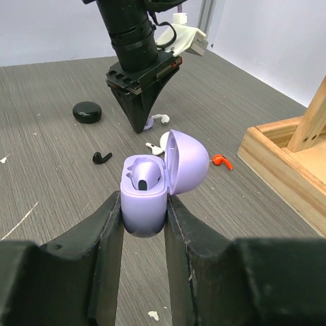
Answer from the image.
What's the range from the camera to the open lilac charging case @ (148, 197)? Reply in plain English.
Maybe 10.8 cm.

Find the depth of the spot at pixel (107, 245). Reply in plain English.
8.7 cm, roughly.

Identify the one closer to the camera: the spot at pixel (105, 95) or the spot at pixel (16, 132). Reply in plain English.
Should be the spot at pixel (16, 132).

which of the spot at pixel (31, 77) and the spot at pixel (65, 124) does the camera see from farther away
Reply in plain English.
The spot at pixel (31, 77), by depth.

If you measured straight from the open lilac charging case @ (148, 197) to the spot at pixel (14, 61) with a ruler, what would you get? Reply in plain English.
Estimated: 67.0 cm.

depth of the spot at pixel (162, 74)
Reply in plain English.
37.9 cm from the camera.

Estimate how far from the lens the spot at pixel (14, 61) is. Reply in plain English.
I'd say 61.8 cm.

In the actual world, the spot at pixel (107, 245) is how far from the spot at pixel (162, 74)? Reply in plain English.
Close to 32.9 cm.

